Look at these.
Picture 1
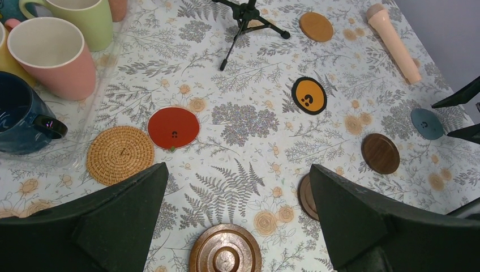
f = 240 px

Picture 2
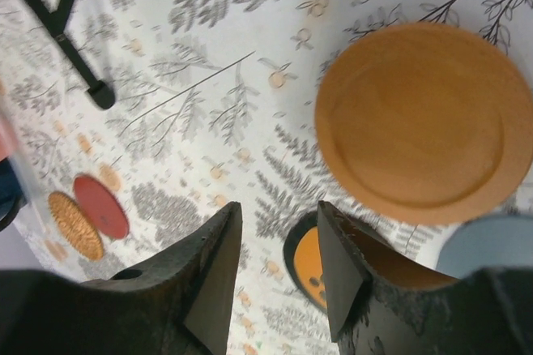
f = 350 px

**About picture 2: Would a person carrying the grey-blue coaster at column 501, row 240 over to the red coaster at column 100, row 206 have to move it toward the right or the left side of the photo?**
left

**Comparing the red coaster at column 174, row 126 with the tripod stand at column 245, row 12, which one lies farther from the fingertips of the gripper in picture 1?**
tripod stand

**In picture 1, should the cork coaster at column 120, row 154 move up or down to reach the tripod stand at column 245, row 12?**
up

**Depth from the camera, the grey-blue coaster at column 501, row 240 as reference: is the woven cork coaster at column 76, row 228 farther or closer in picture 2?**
farther

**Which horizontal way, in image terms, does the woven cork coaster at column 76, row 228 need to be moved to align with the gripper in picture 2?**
right

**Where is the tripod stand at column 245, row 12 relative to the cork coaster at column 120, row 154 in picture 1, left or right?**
right

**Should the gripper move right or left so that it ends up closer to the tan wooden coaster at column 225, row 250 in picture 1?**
left

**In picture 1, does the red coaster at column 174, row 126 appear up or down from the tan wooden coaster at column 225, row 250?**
up

